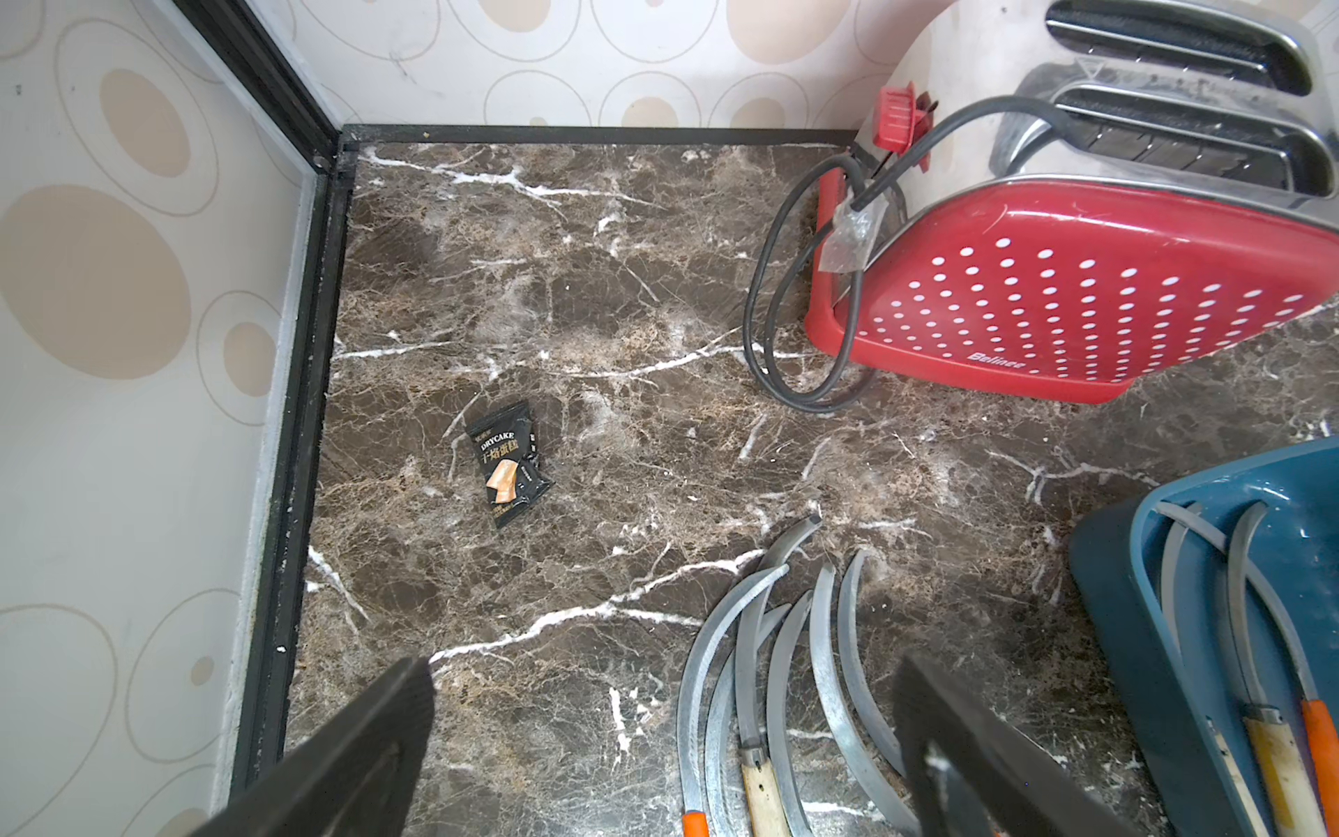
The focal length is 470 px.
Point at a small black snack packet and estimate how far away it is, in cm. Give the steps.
Pixel: (504, 431)
Edge pixels: (495, 410), (526, 510)
Size in the image = sqrt((526 - 495)**2 + (510 - 410)**2) = 105 px
True size ~ 7.7 cm
Depth = focal length * true size / size in the image = 470 * 7.7 / 105 = 34.5 cm
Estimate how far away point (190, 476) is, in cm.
33.6
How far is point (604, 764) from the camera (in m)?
0.33
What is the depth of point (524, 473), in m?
0.35
